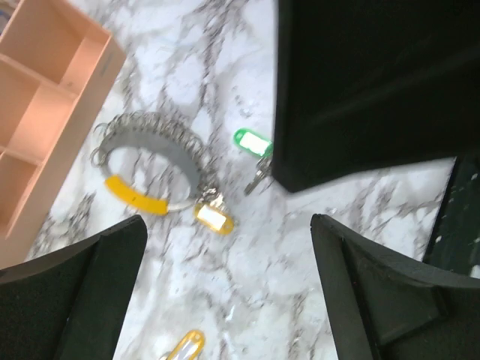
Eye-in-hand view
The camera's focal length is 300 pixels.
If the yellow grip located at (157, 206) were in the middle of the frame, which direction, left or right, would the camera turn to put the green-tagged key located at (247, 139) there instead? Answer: right
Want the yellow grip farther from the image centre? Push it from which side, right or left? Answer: right
